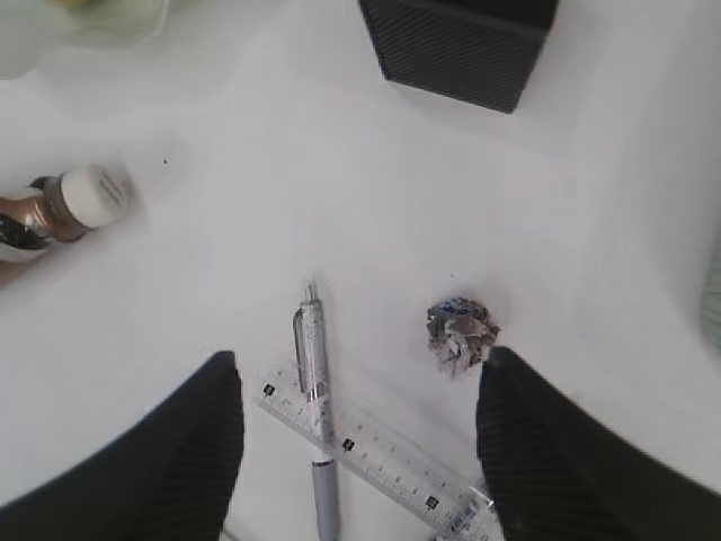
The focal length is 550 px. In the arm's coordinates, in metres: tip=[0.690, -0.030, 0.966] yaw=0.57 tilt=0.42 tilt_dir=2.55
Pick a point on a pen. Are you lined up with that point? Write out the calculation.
Pen: pixel (309, 331)
Going straight down, the gripper lands at: (407, 281)
Offset right in the image: about -0.051 m
Offset up in the image: about -0.026 m
Image right, in the arm's axes = (cos(yaw), sin(yaw)) = (cos(0.57), sin(0.57)) = (0.842, 0.540)
Image up, in the arm's axes = (-sin(yaw), cos(yaw)) = (-0.540, 0.842)
Move = offset right * image right + offset up * image up = -0.051 * (0.842, 0.540) + (-0.026) * (-0.540, 0.842) = (-0.029, -0.049) m
Goal = tip + move = (0.690, -0.030) + (-0.029, -0.049) = (0.661, -0.079) m
Distance to move = sqrt((-0.029)^2 + (-0.049)^2) = 0.057 m
Lined up (within 0.02 m)? 0.057 >= 0.02, so no
